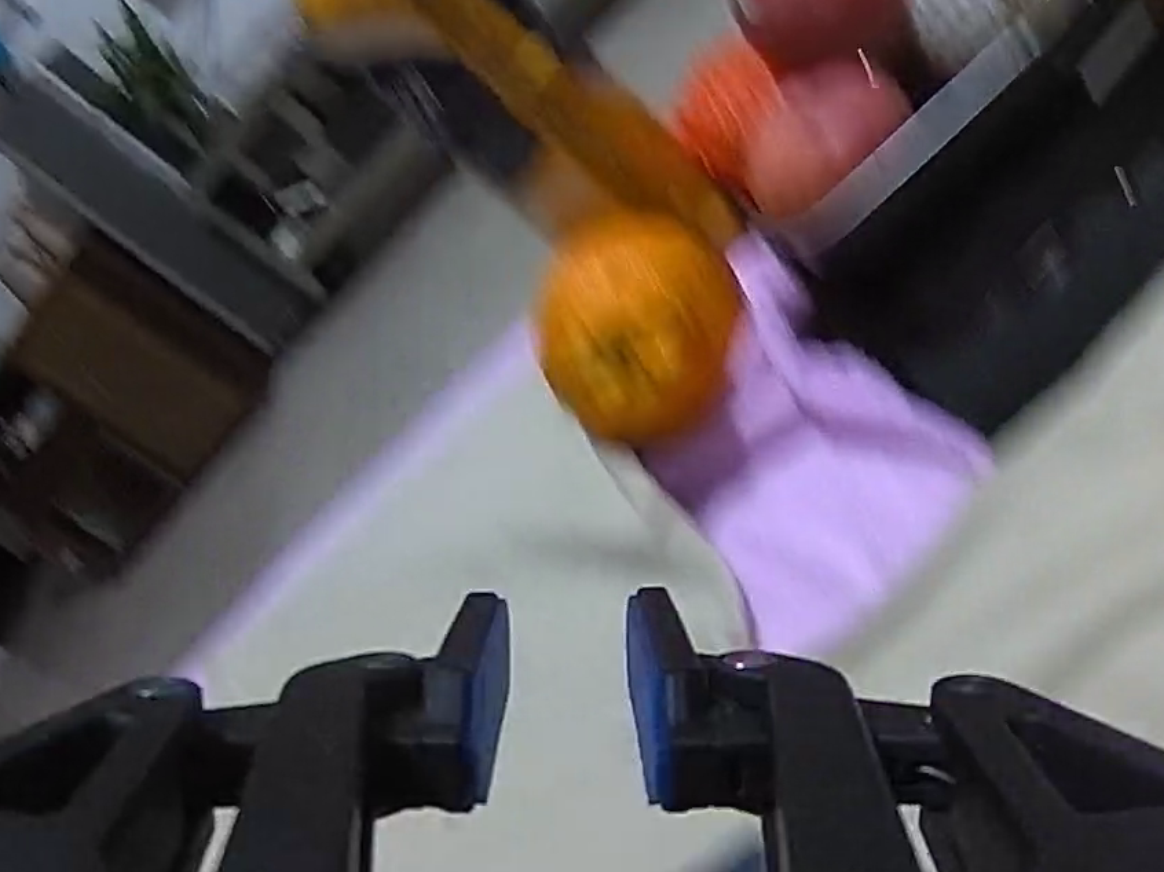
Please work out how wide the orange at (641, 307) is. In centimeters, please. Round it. Roughly 8 cm
